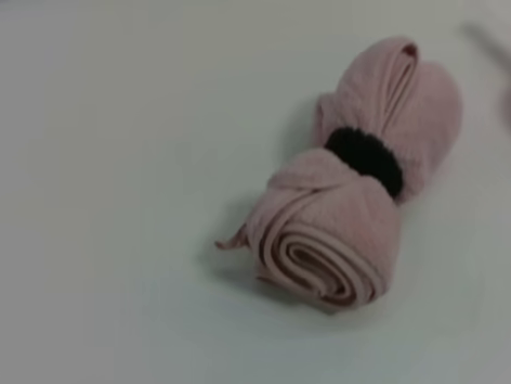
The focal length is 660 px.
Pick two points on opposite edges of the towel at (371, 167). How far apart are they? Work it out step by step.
True size ≈ 19.5 cm
Endpoints: (286, 288), (442, 68)
Apparent size = √((442 - 286)² + (288 - 68)²) = 270 px
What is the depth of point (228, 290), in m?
0.45
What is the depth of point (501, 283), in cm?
45.4
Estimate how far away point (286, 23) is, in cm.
61.5
